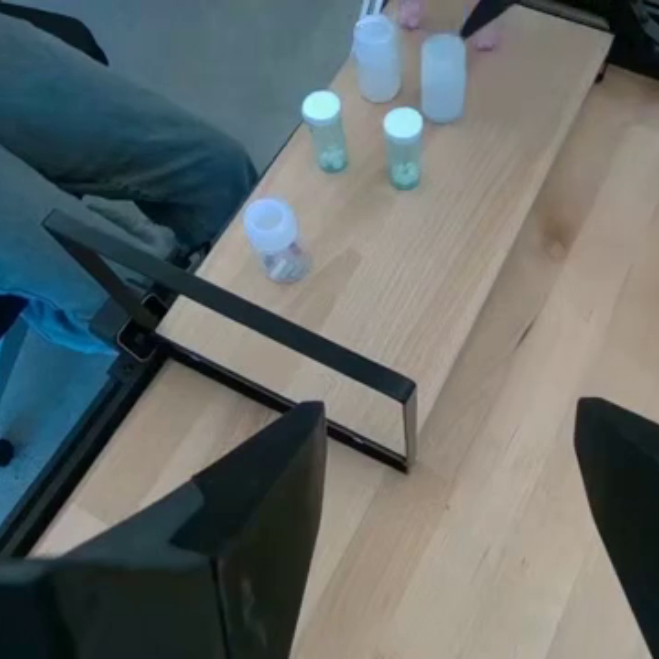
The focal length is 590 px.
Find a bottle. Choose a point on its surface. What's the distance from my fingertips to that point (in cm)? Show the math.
Where the fingertips would meet: at (466, 427), depth ≈ 10.9 cm
Bottle: at (271, 226), depth ≈ 36.7 cm
Ahead = object depth − fingertip depth = 36.7 − 10.9 = 25.8 cm
Right of the fingertips ≈ -9.7 cm
Down from the fingertips ≈ -8.2 cm
Distance = √(ahead² + right² + down²) = √(25.8² + (-9.7)² + (-8.2)²) = 28.8 cm
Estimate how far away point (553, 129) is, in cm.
46.8
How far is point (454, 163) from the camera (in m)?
0.457
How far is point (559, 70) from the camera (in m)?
0.492
